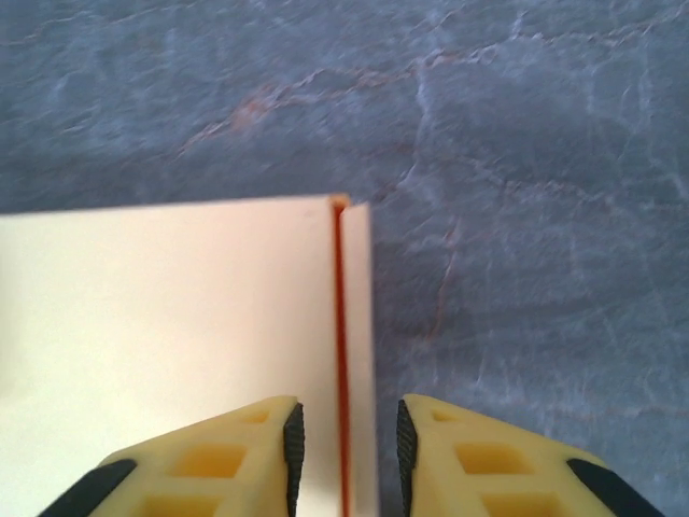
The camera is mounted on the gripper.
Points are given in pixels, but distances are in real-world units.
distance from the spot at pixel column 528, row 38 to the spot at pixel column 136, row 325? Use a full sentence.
The direct distance between the spot at pixel column 528, row 38 and the spot at pixel column 136, row 325 works out to 15.1 cm.
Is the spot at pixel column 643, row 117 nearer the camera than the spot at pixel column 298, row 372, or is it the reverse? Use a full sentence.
Between the spot at pixel column 643, row 117 and the spot at pixel column 298, row 372, the one more in the foreground is the spot at pixel column 298, row 372.
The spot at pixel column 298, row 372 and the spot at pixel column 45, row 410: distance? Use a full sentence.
Measured point to point, the spot at pixel column 298, row 372 and the spot at pixel column 45, row 410 are 7.6 cm apart.
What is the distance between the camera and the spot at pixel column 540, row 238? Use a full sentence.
The picture puts the spot at pixel column 540, row 238 at a depth of 13.6 cm.
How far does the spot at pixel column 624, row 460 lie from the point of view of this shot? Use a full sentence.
From the lens, the spot at pixel column 624, row 460 is about 12.9 cm away.
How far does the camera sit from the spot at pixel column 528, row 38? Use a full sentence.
By my estimate, the spot at pixel column 528, row 38 is 13.9 cm from the camera.
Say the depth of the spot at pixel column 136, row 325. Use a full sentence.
The spot at pixel column 136, row 325 lies at roughly 11.4 cm from the camera.
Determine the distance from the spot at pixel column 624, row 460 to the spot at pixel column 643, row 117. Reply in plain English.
Straight-line distance, the spot at pixel column 624, row 460 to the spot at pixel column 643, row 117: 10.7 cm.
